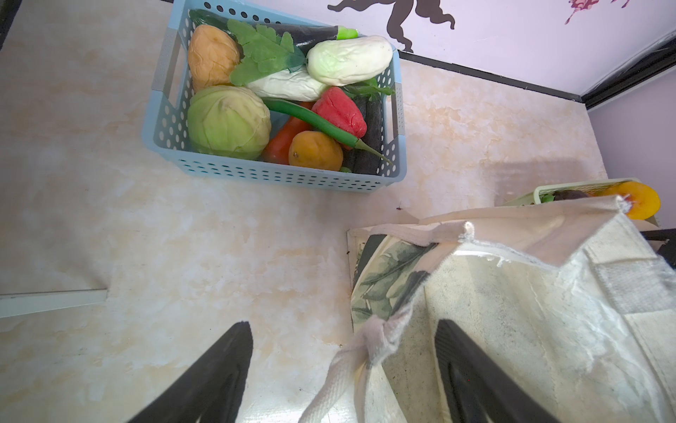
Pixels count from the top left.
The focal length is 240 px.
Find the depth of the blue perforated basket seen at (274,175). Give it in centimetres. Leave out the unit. 30.2
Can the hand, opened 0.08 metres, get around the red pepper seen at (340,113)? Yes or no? Yes.
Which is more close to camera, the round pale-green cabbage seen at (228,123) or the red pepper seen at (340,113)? round pale-green cabbage
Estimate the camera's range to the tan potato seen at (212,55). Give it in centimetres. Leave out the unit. 28.5
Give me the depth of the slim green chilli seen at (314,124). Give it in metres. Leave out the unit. 0.307
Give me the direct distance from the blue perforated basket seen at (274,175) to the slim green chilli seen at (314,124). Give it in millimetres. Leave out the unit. 81
